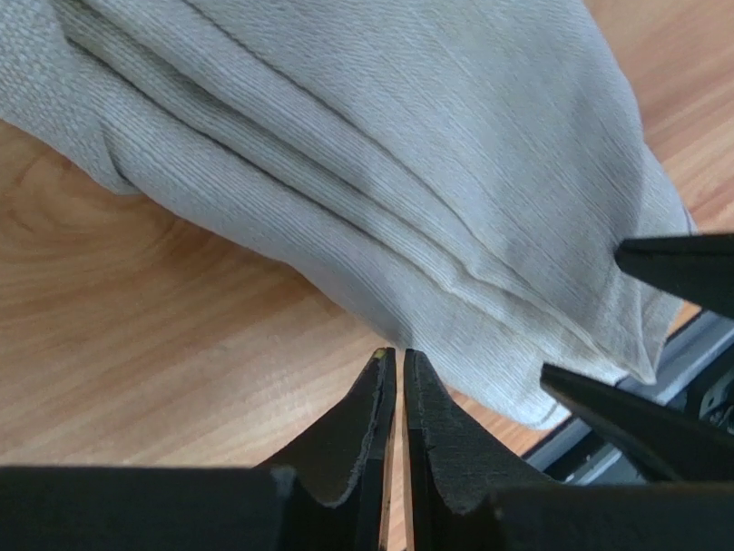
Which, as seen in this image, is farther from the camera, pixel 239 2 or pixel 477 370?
pixel 477 370

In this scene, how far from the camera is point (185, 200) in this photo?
0.365ft

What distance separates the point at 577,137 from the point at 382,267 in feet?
0.21

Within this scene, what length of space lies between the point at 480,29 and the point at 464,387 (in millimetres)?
97

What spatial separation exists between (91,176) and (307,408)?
83mm

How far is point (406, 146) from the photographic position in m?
0.13

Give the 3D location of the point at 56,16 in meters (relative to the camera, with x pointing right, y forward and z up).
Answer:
(-0.047, 0.092, 0.039)

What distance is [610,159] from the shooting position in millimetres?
161

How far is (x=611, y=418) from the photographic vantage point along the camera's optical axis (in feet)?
0.45

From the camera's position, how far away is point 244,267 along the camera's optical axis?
5.32 inches

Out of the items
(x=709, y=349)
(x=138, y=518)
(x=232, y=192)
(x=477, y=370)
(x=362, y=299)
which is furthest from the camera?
(x=709, y=349)

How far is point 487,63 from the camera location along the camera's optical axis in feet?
0.44

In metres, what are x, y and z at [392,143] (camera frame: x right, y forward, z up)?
(0.006, 0.128, 0.028)

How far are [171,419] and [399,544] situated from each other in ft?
0.38

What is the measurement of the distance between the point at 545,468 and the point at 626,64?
181mm

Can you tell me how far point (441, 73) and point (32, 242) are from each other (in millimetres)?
88

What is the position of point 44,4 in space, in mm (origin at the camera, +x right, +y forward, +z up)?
(-47, 89, 40)

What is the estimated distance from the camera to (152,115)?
106 millimetres

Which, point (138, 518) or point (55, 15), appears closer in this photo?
point (138, 518)

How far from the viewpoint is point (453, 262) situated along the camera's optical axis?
0.15m

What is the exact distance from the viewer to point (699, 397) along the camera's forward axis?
318 mm

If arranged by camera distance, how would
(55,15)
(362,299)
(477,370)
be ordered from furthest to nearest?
(477,370) > (362,299) > (55,15)

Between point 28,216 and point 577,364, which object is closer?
point 28,216
